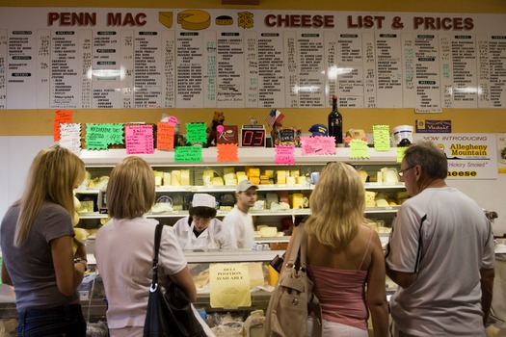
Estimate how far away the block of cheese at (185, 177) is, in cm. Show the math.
Edges: (185, 169), (185, 185)
Actual size ≈ 19.5 cm
Size in pixels = 185 − 169 = 16 px
Focal length ≈ 430 px
Distance = focal length × actual size ÷ size in pixels = 430 × 19.5 ÷ 16 = 524.1 cm
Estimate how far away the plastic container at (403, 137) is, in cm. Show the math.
Edges: (403, 124), (403, 146)
Actual size ≈ 25.0 cm
Size in pixels = 146 − 124 = 22 px
Distance = focal length × actual size ÷ size in pixels = 430 × 25.0 ÷ 22 = 488.6 cm
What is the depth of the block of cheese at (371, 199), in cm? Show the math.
Edges: (370, 191), (370, 207)
Actual size ≈ 20.1 cm
Size in pixels = 207 − 191 = 16 px
Distance = focal length × actual size ÷ size in pixels = 430 × 20.1 ÷ 16 = 540.2 cm
